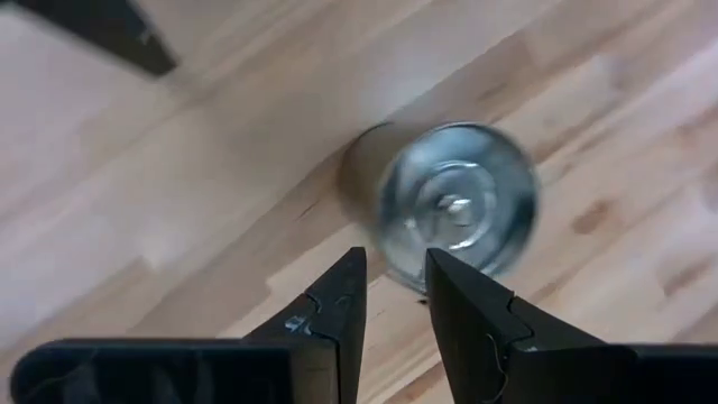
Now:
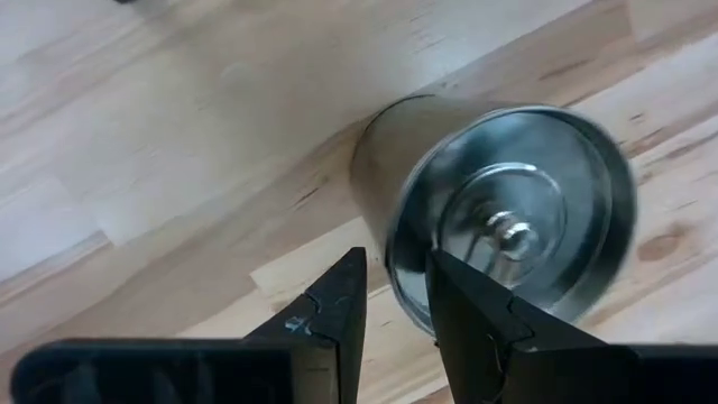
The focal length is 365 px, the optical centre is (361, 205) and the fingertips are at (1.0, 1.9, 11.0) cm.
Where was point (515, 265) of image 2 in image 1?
[463, 229]
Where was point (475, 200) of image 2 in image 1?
[431, 191]
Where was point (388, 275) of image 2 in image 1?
[382, 262]
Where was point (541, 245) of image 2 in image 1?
[481, 218]
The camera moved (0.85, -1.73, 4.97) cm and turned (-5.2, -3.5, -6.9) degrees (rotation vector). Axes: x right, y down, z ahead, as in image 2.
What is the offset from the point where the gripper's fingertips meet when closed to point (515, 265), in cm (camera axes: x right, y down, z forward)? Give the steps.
Match in image 1: (463, 229)
Lens distortion: small
Corrected for the turn = (463, 229) rotated by (5.2, 3.5, 6.9) degrees = (485, 210)
Parallax in y = 210 − 265 = -55 px
Pixels from centre = 210 − 205 = 5 px
Depth = (focal length × move down − pixels from centre × move ahead) ÷ parallax = (365 × (-1.73) − 5 × 4.97) ÷ (-55) = (-631.45 − 24.85) ÷ (-55) = -656.3 ÷ (-55) = 11.9 cm
Right of the camera = (x − centre x) × depth ÷ focal length = (515 − 361) × 11.9 ÷ 365 = 5.0 cm
Down from the camera = (y − centre y) × depth ÷ focal length = (265 − 205) × 11.9 ÷ 365 = 2.0 cm
From the fingertips = (right, down, depth) − fingertips = (5.0, 2.0, 11.9) − (1.0, 1.9, 11.0) = (4.0, 0.1, 0.9) cm
Between the fingers? maybe
